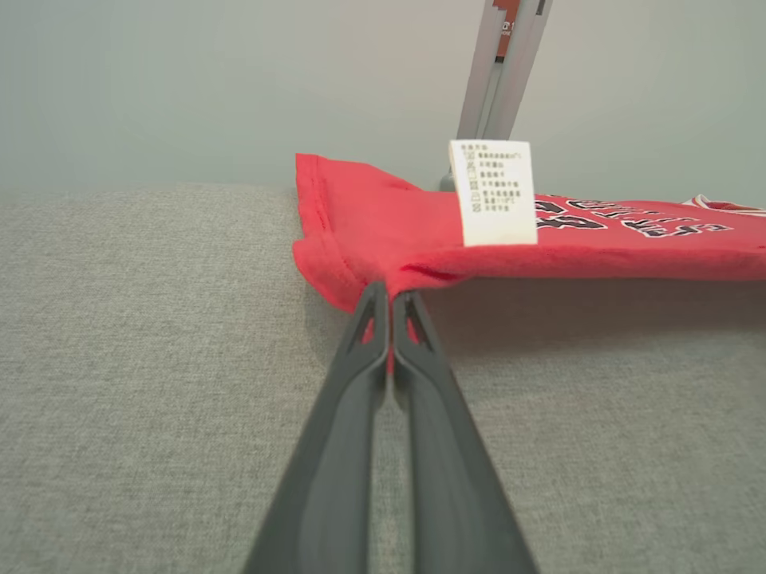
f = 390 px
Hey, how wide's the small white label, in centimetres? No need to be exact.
It measures about 2 centimeters.
